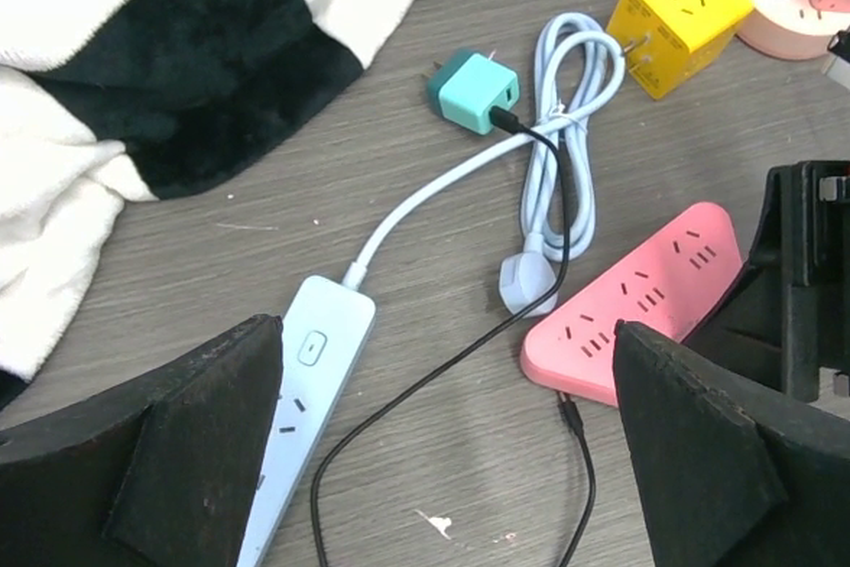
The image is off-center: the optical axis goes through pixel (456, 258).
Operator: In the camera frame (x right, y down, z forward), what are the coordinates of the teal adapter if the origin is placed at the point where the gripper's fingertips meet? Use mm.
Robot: (15, -124, 234)
